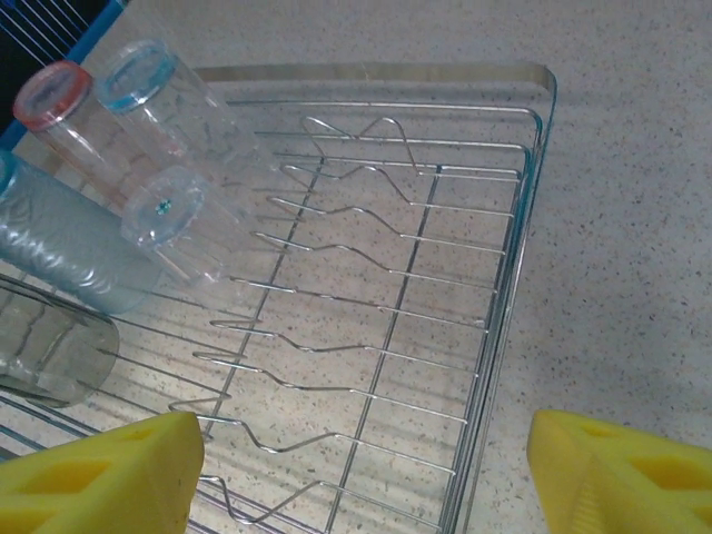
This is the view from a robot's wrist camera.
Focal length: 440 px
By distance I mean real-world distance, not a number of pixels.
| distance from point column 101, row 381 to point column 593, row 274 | 38.9 centimeters |
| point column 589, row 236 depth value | 31.9 centimeters |
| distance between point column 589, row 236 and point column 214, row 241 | 27.2 centimeters |
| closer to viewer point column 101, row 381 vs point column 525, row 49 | point column 101, row 381 |
